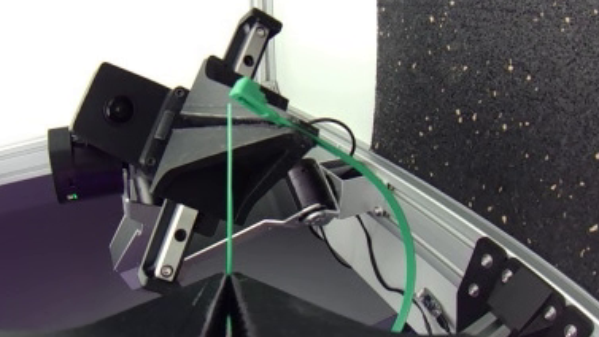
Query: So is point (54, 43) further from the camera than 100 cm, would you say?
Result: no
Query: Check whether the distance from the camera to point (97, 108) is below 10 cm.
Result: no
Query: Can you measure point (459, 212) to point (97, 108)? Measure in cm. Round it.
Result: approx. 36 cm
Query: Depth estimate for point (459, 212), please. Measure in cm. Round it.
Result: approx. 37 cm
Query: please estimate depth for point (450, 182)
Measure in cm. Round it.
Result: approx. 39 cm
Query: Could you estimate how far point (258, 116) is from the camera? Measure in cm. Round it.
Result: approx. 12 cm
